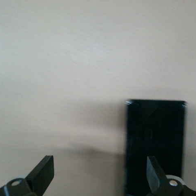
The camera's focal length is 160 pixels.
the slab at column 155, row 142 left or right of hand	right
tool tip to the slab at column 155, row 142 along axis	1 cm
